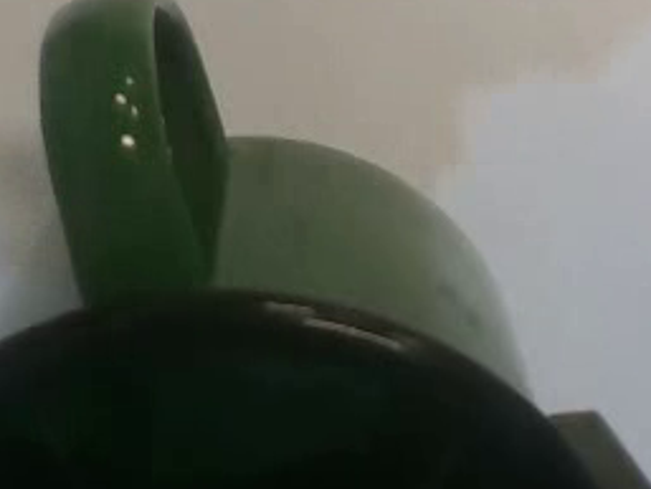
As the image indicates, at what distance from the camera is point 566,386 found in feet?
0.969

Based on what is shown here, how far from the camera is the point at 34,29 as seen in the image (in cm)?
29.0

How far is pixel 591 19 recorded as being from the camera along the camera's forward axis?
28.9 cm

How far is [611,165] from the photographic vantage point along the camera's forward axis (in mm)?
292

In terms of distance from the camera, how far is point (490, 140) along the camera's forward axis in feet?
0.956

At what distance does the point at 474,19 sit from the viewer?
0.289 meters

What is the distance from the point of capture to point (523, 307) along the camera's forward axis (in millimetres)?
294

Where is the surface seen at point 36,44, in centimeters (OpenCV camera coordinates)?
(-5.5, -3.8, 29.0)

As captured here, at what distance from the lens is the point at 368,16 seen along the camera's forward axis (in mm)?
289

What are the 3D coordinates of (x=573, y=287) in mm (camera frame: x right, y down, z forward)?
(47, 8, 294)

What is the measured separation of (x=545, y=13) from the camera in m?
0.289
